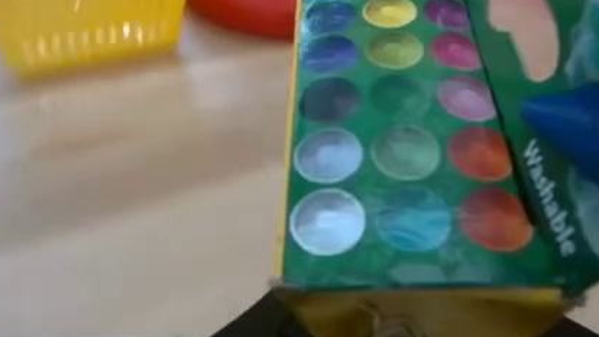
Please estimate how far the spot at (251, 320) lies from the spot at (550, 87). Report lengths in inches. Tell me briefly.
Between the spot at (251, 320) and the spot at (550, 87), the distance is 2.1 in.
camera to the spot at (563, 220) distance pls
Report lengths in inches. Tell me briefly.
The spot at (563, 220) sits 2.1 in from the camera.
distance camera the spot at (251, 320)
Report lengths in inches. Tell me briefly.
The spot at (251, 320) has a depth from the camera of 2.6 in.
